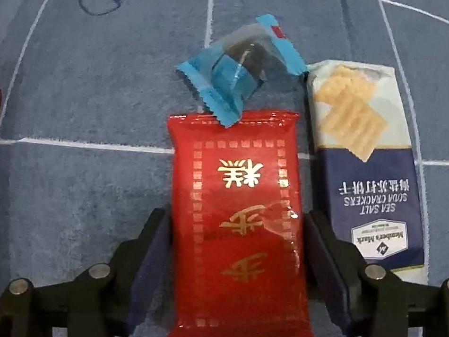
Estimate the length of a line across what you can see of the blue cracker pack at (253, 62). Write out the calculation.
Real size ≈ 5.1 cm
Edge pixels: (201, 97), (288, 40)
Size in pixels = √((288 − 201)² + (97 − 40)²) = 104 px
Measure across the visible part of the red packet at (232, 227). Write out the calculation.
Real size ≈ 5.1 cm
Edge pixels: (173, 231), (300, 224)
Size in pixels = √((300 − 173)² + (231 − 224)²) = 127 px
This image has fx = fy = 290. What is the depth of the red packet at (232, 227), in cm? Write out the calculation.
Distance = focal length × real size ÷ size in pixels = 290 × 5.1 ÷ 127 = 11.6 cm
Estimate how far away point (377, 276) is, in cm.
7.1
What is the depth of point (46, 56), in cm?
14.8
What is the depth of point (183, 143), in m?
0.126
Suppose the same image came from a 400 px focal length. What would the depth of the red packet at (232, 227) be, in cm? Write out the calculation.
Distance = focal length × real size ÷ size in pixels = 400 × 5.1 ÷ 127 = 16.1 cm
